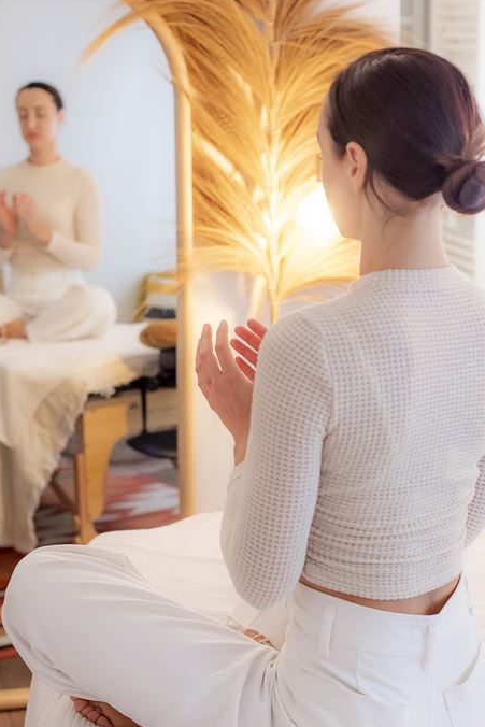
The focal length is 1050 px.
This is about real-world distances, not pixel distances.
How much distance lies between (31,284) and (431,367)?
1.37m

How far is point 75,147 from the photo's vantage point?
2355 mm

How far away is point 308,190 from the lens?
95.7 inches

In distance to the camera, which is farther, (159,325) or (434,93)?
(159,325)

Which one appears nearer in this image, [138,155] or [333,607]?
[333,607]

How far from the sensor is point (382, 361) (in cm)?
117

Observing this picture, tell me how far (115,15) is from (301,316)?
4.59ft

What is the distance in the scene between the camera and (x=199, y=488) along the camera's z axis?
8.57 feet

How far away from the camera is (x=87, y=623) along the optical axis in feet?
4.45

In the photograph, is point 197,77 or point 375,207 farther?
point 197,77

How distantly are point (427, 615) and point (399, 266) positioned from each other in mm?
435

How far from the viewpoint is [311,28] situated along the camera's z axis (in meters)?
2.38

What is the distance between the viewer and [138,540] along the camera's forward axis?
1.99 m

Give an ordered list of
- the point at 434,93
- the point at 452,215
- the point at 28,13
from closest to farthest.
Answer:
the point at 434,93, the point at 28,13, the point at 452,215

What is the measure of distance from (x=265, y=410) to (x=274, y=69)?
1.40m

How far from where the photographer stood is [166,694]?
4.28ft

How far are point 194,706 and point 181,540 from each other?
731 mm

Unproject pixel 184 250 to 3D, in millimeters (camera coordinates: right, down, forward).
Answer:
(-135, -264, 2428)

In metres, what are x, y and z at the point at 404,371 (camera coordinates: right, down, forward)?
(0.18, 0.01, 1.18)

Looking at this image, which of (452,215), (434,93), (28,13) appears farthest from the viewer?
(452,215)

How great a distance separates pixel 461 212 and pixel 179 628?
63 centimetres

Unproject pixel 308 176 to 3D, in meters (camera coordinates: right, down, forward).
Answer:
(0.15, -0.43, 2.42)

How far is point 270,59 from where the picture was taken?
237 cm
